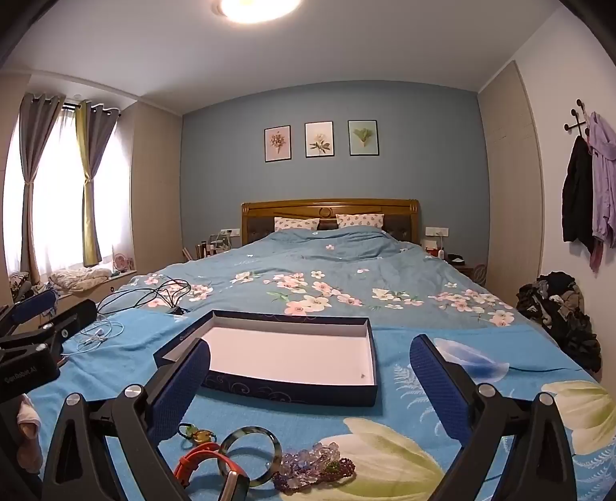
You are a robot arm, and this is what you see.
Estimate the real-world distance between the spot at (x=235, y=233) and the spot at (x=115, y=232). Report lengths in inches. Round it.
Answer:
Approximately 57 inches.
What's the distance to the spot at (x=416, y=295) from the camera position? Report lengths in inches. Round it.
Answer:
The camera is 35 inches from the spot at (x=416, y=295).
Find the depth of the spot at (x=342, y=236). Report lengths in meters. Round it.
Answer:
I'd say 2.08 meters.
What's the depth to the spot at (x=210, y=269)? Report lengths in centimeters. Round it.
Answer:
Roughly 128 centimeters from the viewpoint.
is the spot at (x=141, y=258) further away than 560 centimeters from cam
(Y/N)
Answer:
N.
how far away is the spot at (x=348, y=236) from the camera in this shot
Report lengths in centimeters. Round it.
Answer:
Roughly 205 centimeters.
